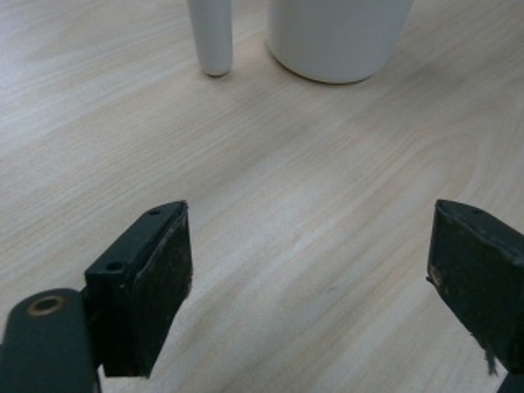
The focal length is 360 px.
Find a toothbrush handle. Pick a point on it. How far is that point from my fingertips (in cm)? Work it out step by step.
Where the fingertips would meet: pixel (313, 220), depth ≈ 11.4 cm
Toothbrush handle: pixel (212, 36), depth ≈ 16.3 cm
Ahead = object depth - fingertip depth = 16.3 - 11.4 = 4.9 cm
Right of the fingertips ≈ -4.3 cm
Down from the fingertips ≈ -8.1 cm
Total distance = √(ahead² + right² + down²) = √(4.9² + (-4.3)² + (-8.1)²) = 10.4 cm
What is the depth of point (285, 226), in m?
0.14
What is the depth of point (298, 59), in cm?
18.1
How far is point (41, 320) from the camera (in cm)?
6.2
